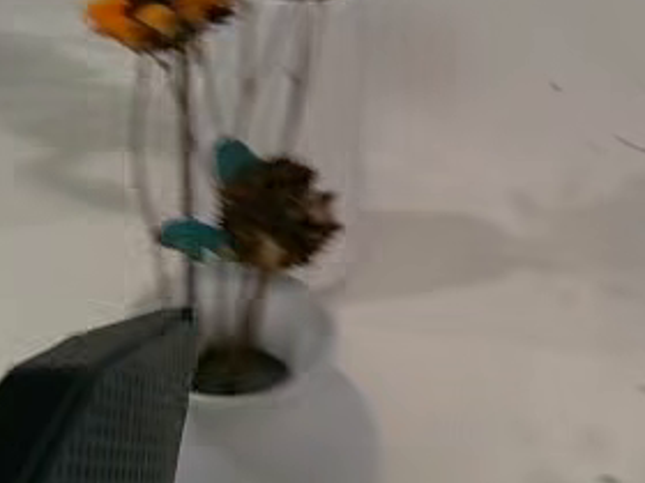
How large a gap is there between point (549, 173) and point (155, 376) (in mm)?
460

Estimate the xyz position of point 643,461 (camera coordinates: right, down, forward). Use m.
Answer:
(0.128, 0.088, 0.349)

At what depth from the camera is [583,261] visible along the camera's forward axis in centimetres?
45.9

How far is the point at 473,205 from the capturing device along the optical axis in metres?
0.487

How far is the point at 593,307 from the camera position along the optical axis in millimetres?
429

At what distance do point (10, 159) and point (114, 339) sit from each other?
430 mm

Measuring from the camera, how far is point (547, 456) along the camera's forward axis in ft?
1.150

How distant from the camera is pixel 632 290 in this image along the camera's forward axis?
441 mm

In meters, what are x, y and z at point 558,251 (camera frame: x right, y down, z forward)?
(0.123, 0.005, 0.465)

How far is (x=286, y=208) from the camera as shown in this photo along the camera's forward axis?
208mm

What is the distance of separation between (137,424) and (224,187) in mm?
132

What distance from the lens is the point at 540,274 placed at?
447mm

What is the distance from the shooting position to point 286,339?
22.2cm

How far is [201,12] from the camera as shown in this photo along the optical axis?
0.221 m

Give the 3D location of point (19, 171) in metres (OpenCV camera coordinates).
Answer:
(-0.152, -0.035, 0.484)
